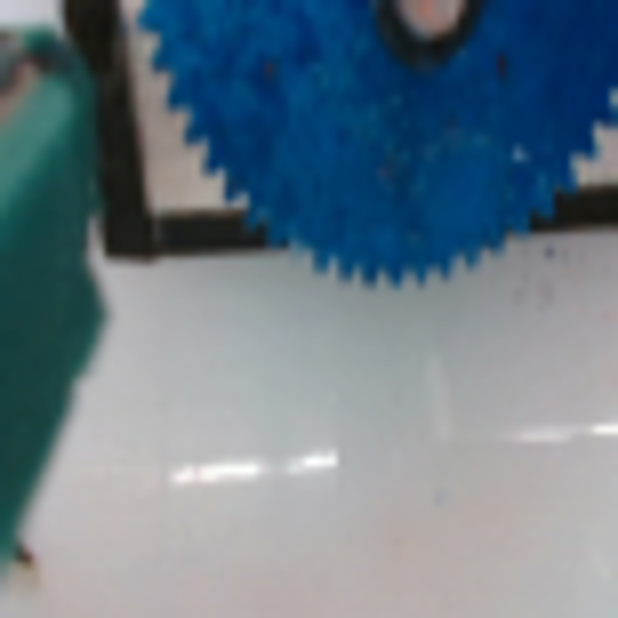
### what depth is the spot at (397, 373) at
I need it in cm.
34.6 centimetres

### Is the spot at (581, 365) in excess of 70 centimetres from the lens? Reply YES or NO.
NO

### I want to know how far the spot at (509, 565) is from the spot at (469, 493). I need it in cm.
6.6 centimetres

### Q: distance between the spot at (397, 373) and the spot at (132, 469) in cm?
17.7 centimetres

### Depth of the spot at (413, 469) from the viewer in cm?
36.0 centimetres

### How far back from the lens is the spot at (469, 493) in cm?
36.4 centimetres

